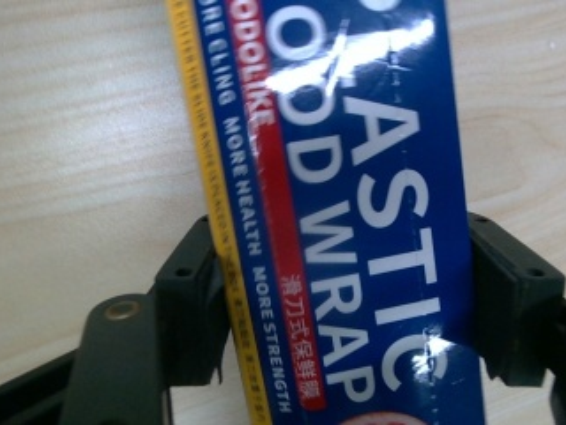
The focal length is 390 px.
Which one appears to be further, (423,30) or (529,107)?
(529,107)

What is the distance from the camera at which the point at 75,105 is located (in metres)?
0.113

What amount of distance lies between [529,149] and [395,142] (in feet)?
0.305

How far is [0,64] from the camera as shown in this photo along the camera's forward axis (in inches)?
4.30

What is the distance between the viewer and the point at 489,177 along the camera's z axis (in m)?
0.136

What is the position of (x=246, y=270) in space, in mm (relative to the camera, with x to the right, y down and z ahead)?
(-7, 12, 79)

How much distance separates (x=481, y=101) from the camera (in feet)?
0.431

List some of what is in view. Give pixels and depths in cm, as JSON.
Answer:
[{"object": "plastic wrap box", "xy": [335, 193], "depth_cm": 7.5}]

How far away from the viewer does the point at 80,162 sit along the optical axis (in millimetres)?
116

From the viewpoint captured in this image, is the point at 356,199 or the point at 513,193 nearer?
the point at 356,199

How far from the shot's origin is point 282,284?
0.078 metres

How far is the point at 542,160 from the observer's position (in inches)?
5.43

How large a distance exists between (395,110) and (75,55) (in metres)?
0.092

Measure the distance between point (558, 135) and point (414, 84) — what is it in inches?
3.95

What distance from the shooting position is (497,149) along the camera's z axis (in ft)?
0.443

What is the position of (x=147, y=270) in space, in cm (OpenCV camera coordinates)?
(-4.3, 1.8, 12.3)

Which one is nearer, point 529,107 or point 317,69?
point 317,69

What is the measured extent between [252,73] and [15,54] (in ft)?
0.263
